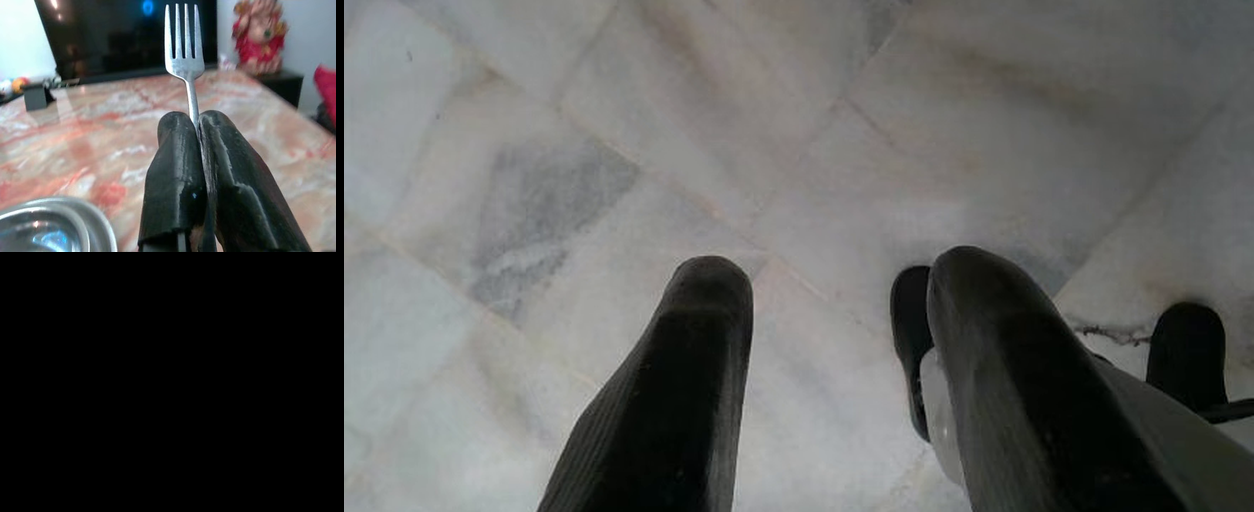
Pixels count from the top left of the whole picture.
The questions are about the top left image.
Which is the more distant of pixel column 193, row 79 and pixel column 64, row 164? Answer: pixel column 64, row 164
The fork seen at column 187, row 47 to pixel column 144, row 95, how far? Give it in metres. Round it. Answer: 0.54
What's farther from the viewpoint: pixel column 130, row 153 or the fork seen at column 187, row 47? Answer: pixel column 130, row 153
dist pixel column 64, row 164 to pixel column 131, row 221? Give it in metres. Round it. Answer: 0.19
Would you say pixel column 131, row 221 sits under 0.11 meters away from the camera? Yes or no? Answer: No
